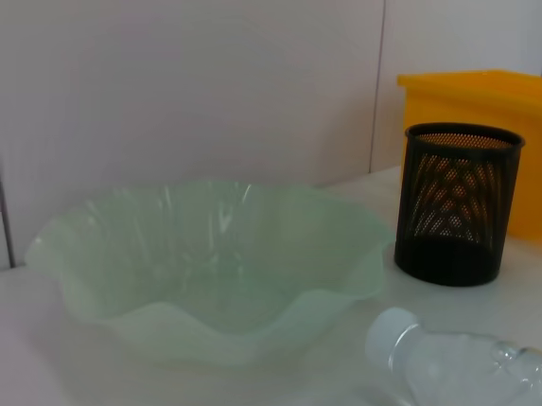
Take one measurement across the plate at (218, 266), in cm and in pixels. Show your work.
Physical size: about 19.5 cm
Edges: (25, 259), (380, 284)
Apparent size = sqrt((380 - 25)^2 + (284 - 259)^2) = 356 px
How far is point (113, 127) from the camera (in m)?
0.441
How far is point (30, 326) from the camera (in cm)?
35.2
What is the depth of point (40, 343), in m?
0.337
